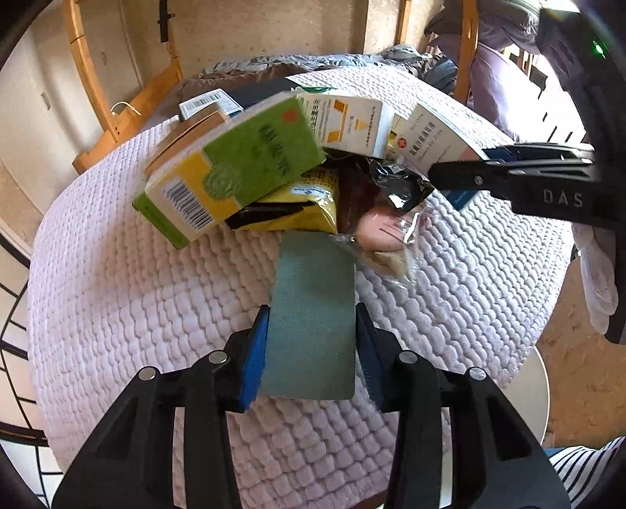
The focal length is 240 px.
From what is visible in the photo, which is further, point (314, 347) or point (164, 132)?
point (164, 132)

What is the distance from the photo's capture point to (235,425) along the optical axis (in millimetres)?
98

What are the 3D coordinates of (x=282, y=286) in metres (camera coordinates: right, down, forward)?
(-0.014, 0.016, 0.123)

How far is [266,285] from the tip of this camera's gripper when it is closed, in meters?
0.031

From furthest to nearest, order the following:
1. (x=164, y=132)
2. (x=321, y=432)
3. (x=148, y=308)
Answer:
(x=164, y=132) → (x=148, y=308) → (x=321, y=432)

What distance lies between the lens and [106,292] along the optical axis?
0.430 feet

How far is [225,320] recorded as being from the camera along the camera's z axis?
12.6 centimetres

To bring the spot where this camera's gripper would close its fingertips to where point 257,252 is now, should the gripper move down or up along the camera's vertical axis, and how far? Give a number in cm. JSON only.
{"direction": "up", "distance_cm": 3.7}

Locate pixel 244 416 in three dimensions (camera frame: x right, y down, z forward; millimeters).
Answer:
(-34, 83, 101)

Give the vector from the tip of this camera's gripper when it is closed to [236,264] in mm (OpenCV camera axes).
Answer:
(-45, -29, 13)

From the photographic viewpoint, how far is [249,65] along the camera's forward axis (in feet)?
4.149

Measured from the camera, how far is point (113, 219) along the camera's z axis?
16.3 cm

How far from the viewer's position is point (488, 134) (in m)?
0.249

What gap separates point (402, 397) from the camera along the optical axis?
0.063 metres

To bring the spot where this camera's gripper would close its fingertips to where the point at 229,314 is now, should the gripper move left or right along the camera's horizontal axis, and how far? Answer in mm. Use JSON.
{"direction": "left", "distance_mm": 45}

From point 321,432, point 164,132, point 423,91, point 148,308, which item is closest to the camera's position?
point 321,432

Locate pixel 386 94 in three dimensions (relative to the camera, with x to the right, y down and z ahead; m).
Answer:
(0.111, -0.235, 0.280)

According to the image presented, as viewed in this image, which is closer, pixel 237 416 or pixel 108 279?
pixel 237 416

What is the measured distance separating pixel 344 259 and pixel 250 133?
8.1 centimetres

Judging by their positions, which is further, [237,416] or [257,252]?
[257,252]

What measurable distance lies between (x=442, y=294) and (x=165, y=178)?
0.557ft

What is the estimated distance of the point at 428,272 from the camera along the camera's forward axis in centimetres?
14.3

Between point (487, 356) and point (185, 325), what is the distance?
0.188 m

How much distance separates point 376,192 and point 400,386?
0.098 meters

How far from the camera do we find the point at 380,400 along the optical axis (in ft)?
0.216

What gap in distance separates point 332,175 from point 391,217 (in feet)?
0.143

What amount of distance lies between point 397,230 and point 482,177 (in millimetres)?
64
